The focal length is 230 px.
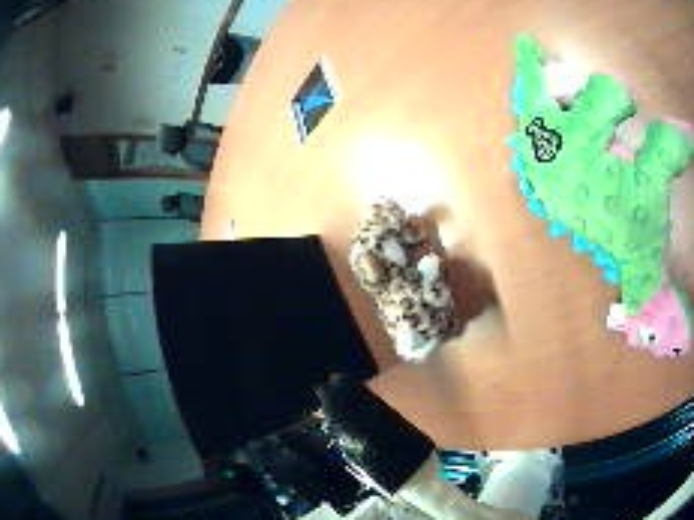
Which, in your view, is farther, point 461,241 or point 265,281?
point 265,281

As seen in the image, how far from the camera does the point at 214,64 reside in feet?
5.596

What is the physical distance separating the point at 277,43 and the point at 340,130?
597 millimetres

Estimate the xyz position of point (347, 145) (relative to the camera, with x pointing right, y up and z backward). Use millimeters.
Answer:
(-3, 186, -343)

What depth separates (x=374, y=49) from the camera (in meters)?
0.272

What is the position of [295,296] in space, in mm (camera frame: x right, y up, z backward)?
(-77, -55, -337)

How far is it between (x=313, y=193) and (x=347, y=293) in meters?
0.199

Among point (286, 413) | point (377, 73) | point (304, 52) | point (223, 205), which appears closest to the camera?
point (286, 413)

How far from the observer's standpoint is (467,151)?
20.4 cm

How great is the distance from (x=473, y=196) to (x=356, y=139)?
209 millimetres

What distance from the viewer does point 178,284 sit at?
24.8 cm

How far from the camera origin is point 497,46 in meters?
0.146

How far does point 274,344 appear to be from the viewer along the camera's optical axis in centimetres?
28.4

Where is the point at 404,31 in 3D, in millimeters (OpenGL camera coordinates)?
(77, 337, -226)

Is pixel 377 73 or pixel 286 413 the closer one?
pixel 286 413

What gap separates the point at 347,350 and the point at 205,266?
0.234m

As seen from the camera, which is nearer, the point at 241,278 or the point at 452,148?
the point at 452,148

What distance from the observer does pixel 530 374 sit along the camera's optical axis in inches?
6.99

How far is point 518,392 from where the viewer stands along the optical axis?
0.187m

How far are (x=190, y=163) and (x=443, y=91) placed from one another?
1.989 m

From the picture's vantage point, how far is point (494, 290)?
8.03 inches

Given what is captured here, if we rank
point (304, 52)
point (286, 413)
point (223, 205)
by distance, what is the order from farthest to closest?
point (223, 205) > point (304, 52) > point (286, 413)

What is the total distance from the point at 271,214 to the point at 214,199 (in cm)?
95.2
